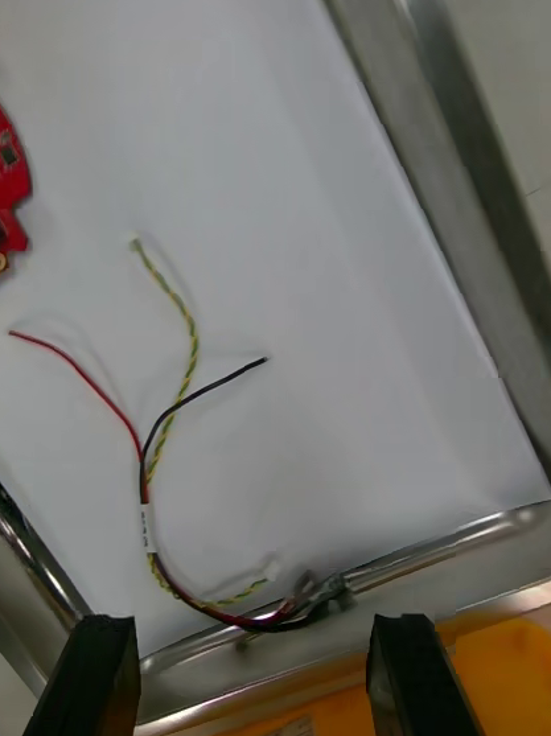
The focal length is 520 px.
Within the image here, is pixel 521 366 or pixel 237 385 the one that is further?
pixel 237 385

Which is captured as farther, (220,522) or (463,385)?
(220,522)

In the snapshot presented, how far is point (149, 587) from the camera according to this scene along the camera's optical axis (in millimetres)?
240

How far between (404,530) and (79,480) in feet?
0.47

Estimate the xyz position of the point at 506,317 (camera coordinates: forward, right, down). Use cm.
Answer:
(18.3, 8.0, -1.7)

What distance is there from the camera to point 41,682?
221 millimetres

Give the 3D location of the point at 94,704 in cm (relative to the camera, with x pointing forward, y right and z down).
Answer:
(8.0, -2.9, 5.3)

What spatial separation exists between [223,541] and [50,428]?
90 millimetres

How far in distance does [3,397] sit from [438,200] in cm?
18.9

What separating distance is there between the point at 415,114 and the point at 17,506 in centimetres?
22.8

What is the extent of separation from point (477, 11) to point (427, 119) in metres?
0.04

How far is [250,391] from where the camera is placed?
0.21 m

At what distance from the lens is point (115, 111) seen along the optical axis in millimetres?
184

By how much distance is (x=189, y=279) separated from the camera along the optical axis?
0.654 feet

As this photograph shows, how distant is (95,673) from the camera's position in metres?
0.09

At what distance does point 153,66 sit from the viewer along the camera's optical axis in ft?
0.59

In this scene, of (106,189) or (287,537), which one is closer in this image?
(106,189)

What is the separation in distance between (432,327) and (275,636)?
0.490 ft

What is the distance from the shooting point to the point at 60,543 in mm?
237

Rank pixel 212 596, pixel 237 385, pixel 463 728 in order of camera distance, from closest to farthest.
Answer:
pixel 463 728 < pixel 237 385 < pixel 212 596

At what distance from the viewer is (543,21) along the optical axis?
175 mm

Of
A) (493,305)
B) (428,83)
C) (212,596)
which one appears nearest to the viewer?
(428,83)

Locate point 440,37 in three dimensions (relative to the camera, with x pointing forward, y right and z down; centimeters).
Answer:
(14.9, 4.6, -9.3)
